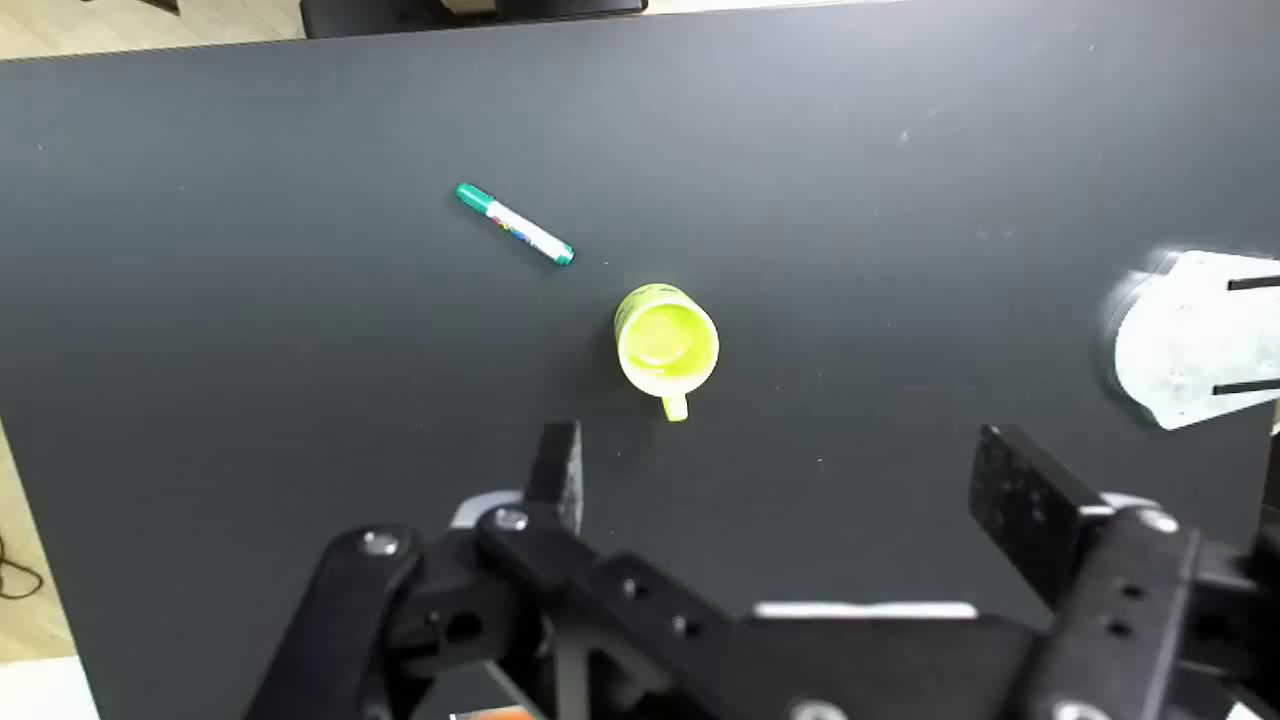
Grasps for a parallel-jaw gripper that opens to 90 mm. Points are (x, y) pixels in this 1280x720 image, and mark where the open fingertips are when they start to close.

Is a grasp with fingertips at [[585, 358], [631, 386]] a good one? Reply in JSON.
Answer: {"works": false, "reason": "finger_hits_object"}

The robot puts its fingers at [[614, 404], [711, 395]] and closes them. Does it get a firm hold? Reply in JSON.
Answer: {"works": false, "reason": "slips"}

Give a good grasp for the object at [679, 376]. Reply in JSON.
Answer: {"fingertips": [[613, 317], [714, 315]]}

